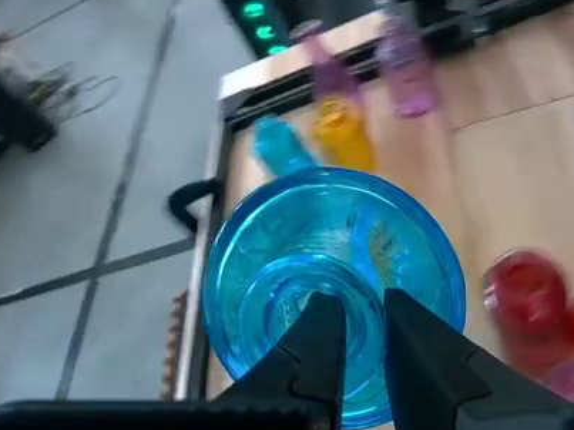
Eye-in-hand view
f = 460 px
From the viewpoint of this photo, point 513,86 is 0.6 m away.
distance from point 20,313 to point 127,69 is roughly 1.9 m
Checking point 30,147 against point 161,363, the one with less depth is point 161,363.
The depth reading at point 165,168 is 2.5 m.
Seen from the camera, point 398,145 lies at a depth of 0.6 m.
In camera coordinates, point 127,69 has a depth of 3.5 m.
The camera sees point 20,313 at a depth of 2.3 m.
